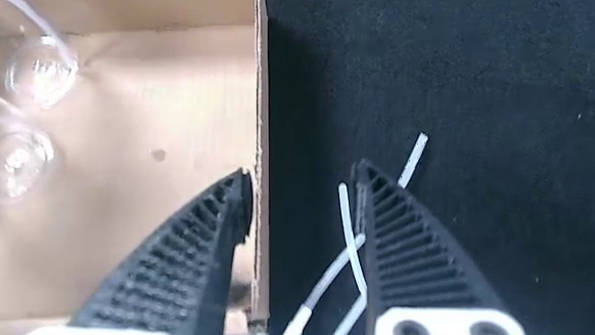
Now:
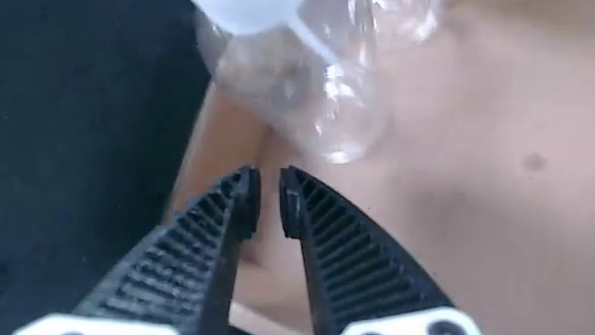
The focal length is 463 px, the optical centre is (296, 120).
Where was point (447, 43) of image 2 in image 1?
[89, 89]
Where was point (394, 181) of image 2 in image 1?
[59, 203]
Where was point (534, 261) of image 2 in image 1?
hidden
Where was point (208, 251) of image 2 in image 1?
on the gripper
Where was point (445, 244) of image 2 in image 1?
[104, 237]
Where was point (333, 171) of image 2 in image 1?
[10, 212]
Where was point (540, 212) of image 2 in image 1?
[168, 188]
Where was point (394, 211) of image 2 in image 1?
[62, 226]
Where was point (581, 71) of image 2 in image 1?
[181, 84]
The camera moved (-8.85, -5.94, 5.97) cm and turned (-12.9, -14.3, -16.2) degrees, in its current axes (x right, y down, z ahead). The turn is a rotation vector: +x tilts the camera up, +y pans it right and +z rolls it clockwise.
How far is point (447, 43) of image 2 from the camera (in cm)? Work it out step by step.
Same point in image 1: (89, 89)
Lens distortion: small
Corrected for the turn = (89, 89) rotated by (12.9, 14.3, 16.2) degrees = (239, -53)
Disparity in x = 239 - 447 = -208 px
Pixels from centre = 239 - 296 = -57 px
Depth = (focal length × move right - pixels from centre × move ahead) / disparity = (463 × (-8.85) - (-57) × 5.97) / (-208) = (-4097.55 - (-340.29)) / (-208) = -3757.26 / (-208) = 18.1 cm
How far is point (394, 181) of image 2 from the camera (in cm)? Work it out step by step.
Same point in image 1: (59, 203)
Lens distortion: small
Corrected for the turn = (59, 203) rotated by (12.9, 14.3, 16.2) degrees = (192, 48)
Disparity in x = 192 - 394 = -202 px
Pixels from centre = 192 - 296 = -104 px
Depth = (focal length × move right - pixels from centre × move ahead) / disparity = (463 × (-8.85) - (-104) × 5.97) / (-202) = (-4097.55 - (-620.88)) / (-202) = -3476.67 / (-202) = 17.2 cm
